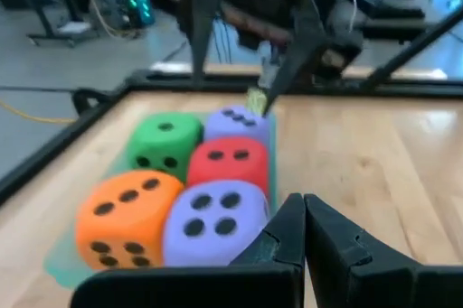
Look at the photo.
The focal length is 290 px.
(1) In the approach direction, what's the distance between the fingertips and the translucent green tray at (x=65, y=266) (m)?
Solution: I'd say 0.094 m.
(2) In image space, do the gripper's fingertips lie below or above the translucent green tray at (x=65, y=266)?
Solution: The gripper's fingertips appear above the translucent green tray at (x=65, y=266) in the picture.
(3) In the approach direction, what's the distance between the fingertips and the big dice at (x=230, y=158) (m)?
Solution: I'd say 0.187 m.
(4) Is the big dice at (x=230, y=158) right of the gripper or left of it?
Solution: Confirmed: left.
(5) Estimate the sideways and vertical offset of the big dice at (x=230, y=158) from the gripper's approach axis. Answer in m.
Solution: Move 0.058 m left and 0.053 m down.
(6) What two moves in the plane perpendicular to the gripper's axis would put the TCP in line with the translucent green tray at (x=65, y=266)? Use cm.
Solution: Go 18.2 cm left and 11.3 cm down.
